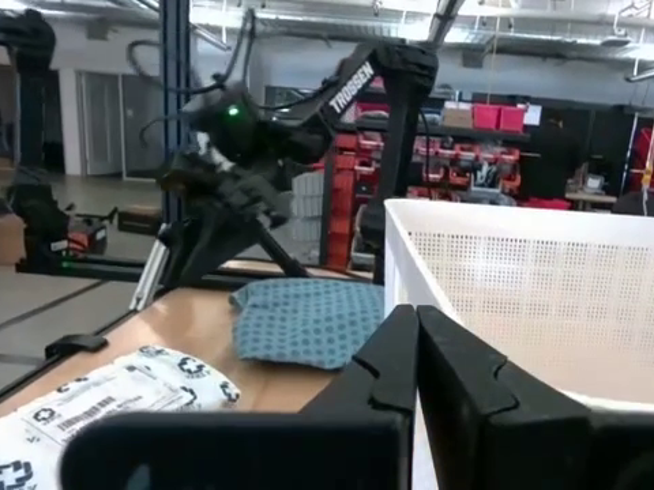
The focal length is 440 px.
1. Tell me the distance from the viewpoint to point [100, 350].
approx. 0.53 m
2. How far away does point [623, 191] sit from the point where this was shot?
approx. 3.35 m
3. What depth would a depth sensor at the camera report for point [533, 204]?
approx. 2.11 m
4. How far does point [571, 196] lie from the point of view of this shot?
approx. 3.31 m
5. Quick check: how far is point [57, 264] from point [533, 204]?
approx. 2.00 m
